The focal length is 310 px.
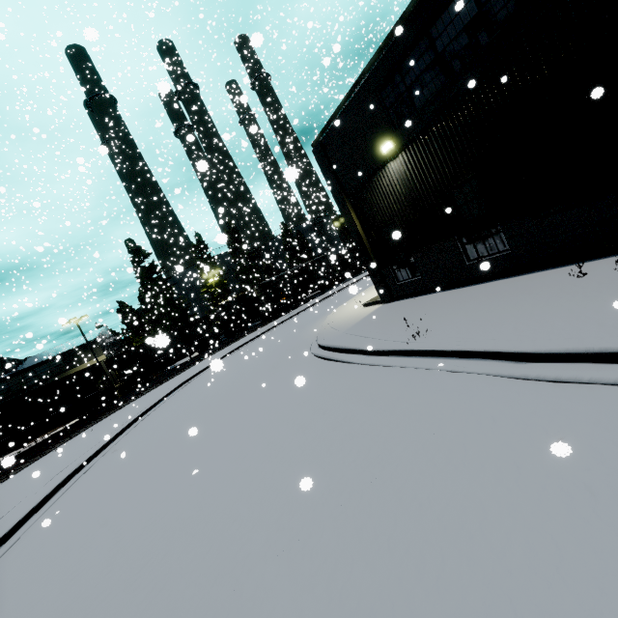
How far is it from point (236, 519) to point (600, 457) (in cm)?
460

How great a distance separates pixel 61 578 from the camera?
5340mm

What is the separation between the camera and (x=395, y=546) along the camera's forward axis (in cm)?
310

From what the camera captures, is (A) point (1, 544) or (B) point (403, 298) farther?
(B) point (403, 298)

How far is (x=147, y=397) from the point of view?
22.9 m

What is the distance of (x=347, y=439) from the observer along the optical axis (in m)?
5.35

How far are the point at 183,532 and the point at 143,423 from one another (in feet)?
40.2

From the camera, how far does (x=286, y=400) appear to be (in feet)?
28.8

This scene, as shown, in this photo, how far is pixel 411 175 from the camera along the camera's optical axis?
1050 centimetres

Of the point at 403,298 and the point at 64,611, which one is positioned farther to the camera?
the point at 403,298

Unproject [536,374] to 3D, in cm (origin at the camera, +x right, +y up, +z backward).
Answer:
(334, -96, -454)

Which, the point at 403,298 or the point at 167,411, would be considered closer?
the point at 403,298

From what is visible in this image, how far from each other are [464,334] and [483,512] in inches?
168

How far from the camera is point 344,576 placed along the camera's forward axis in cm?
304

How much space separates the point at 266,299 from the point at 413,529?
37.7m

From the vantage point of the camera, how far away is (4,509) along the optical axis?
10.6 m

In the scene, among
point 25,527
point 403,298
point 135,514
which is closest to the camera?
point 135,514

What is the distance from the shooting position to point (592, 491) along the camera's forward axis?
108 inches

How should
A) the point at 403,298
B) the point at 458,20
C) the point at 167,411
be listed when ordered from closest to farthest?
the point at 458,20
the point at 403,298
the point at 167,411

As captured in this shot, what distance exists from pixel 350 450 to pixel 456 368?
2.54 metres

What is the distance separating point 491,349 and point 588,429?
2192 millimetres

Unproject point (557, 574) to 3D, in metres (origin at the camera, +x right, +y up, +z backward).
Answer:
(1.84, -1.96, -2.29)

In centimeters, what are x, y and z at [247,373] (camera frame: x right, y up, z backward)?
(-303, -317, -1525)
